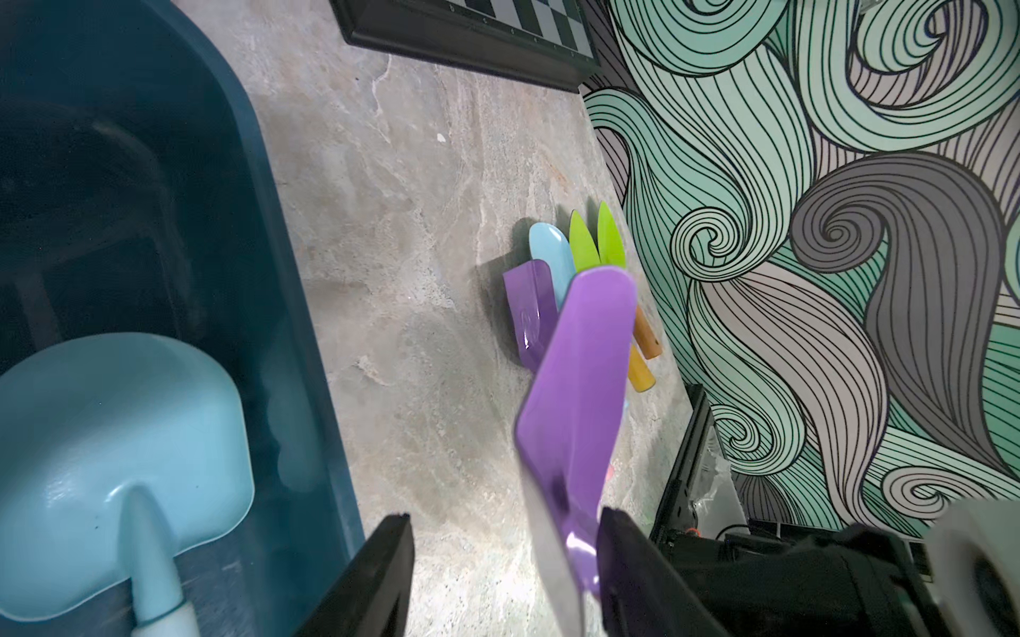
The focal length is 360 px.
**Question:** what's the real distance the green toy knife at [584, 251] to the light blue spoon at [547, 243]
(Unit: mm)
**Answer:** ~75mm

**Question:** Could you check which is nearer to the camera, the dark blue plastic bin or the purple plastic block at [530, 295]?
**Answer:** the dark blue plastic bin

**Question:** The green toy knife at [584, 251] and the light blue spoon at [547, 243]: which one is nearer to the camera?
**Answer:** the light blue spoon

